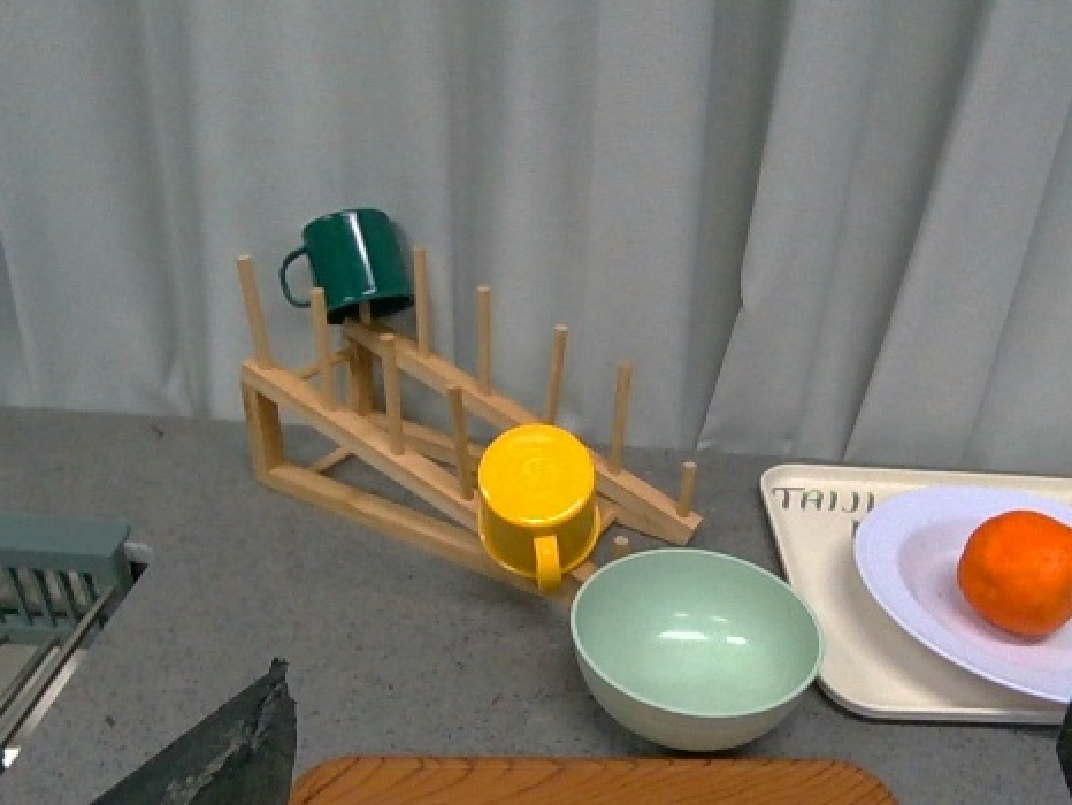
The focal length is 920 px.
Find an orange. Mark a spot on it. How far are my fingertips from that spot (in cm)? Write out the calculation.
Where the fingertips would meet: at (678, 707), depth ~ 10.2 cm
Orange: at (1029, 566), depth ~ 55.1 cm
Ahead = object depth - fingertip depth = 55.1 - 10.2 = 44.9 cm
Right of the fingertips ~ 25.7 cm
Down from the fingertips ~ -0.3 cm
Straight-line distance = sqrt(ahead**2 + right**2 + down**2) = sqrt(44.9**2 + 25.7**2 + (-0.3)**2) = 51.7 cm
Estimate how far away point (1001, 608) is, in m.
0.566
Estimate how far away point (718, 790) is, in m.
0.463
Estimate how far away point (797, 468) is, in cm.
75.6
